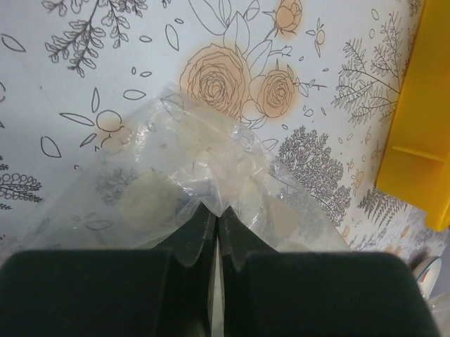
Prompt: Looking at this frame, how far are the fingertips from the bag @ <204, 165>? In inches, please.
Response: 0.9 inches from the fingertips.

